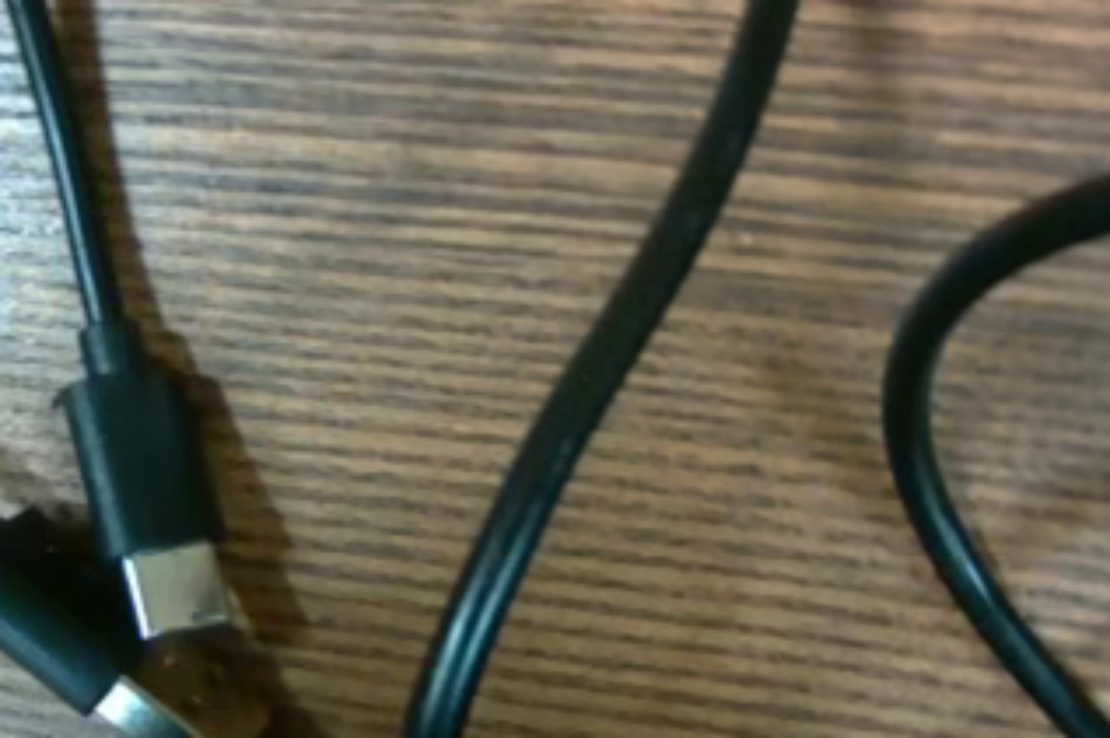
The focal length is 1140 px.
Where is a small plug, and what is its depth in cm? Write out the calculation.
Position in the image: (152, 508)
Opposite edges: (108, 324), (185, 632)
Apparent size = sqrt((185 - 108)**2 + (632 - 324)**2) = 317 px
Real size ~ 2.8 cm
Depth = focal length * real size / apparent size = 1140 * 2.8 / 317 = 10.1 cm
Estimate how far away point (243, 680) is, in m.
0.10
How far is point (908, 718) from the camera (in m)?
0.10
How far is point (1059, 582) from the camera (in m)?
0.09
